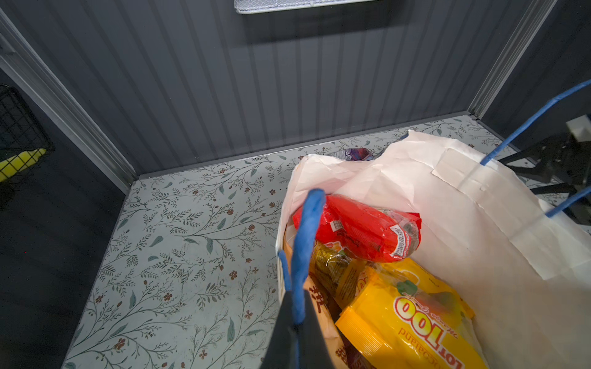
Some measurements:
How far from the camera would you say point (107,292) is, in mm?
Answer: 414mm
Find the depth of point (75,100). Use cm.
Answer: 47.8cm
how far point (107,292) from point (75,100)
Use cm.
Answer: 41.2cm
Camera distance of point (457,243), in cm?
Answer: 24.8cm
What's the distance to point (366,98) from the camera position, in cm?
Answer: 64.5cm
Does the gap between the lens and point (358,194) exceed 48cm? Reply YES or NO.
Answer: NO
